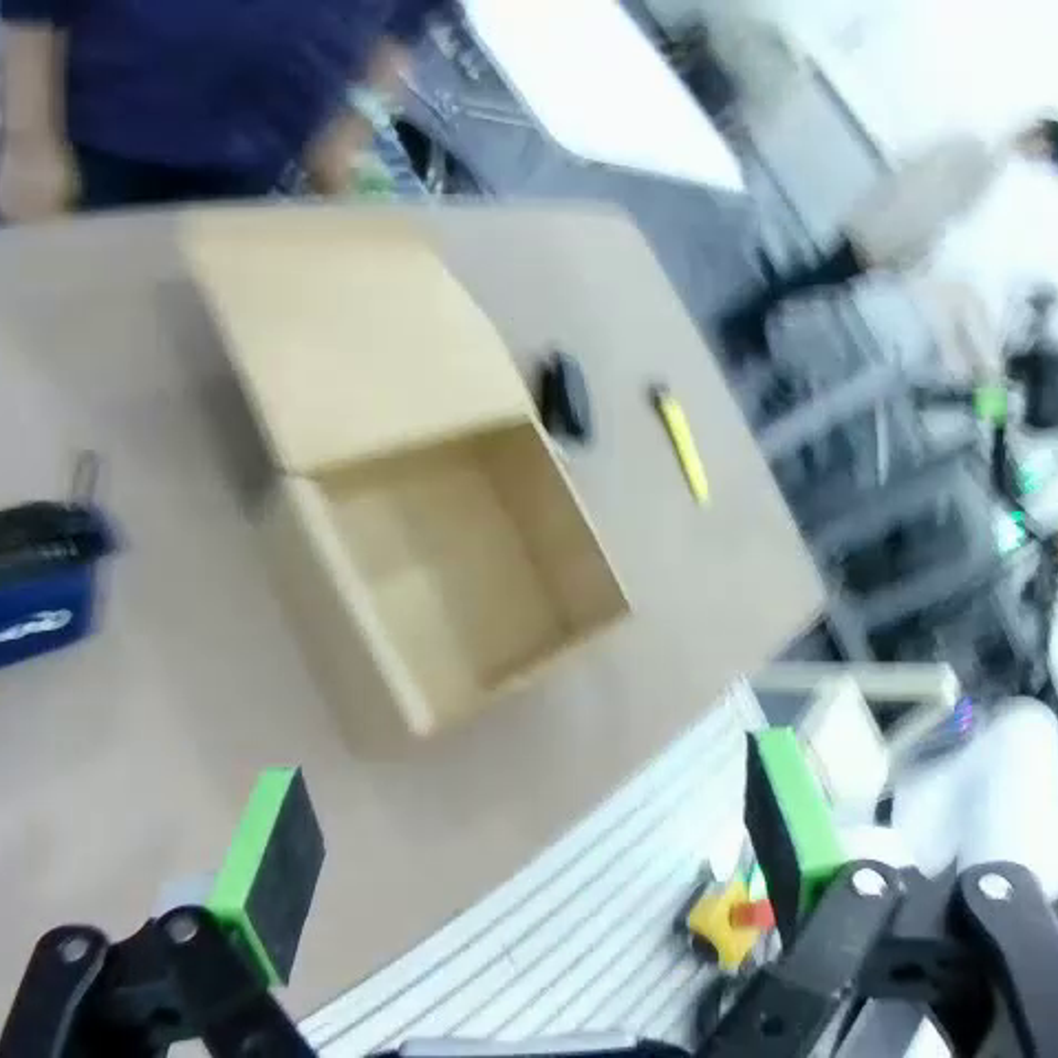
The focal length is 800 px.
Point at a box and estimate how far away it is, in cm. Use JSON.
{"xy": [441, 567], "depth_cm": 64.5}
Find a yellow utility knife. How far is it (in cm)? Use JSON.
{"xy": [668, 406], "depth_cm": 91.5}
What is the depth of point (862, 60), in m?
3.172
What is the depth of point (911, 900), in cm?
9.4
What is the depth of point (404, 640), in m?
0.596
